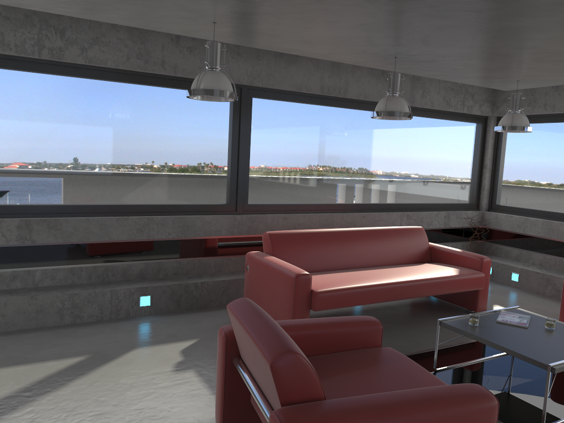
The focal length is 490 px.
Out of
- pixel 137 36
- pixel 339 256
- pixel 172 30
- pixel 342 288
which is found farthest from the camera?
pixel 339 256

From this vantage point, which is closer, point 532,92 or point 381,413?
point 381,413

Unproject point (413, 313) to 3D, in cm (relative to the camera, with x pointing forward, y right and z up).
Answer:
(546, 147, -114)

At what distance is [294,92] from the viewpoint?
19.5 ft

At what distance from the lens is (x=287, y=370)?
6.53ft

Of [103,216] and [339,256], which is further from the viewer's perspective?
[339,256]

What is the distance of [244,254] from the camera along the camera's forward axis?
5776 mm

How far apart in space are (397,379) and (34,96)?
13.5 feet

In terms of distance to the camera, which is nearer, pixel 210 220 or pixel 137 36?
pixel 137 36

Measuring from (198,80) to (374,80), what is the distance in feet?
11.3

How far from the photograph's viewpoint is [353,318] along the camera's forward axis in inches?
122

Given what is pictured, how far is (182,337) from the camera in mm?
4408

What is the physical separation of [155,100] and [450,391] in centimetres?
419

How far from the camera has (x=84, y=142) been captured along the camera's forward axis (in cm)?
491

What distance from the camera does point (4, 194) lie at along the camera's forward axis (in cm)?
462

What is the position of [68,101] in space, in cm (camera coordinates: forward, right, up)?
(479, -209, 108)

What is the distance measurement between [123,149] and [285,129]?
196cm

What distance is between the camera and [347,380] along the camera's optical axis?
8.51ft

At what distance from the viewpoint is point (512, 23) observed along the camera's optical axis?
3299mm

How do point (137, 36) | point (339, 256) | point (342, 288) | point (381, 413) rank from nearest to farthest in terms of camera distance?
point (381, 413)
point (342, 288)
point (137, 36)
point (339, 256)

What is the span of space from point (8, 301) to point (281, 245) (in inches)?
101

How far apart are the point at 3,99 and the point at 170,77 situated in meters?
1.59

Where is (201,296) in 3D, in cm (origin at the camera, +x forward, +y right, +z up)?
(523, -86, -91)
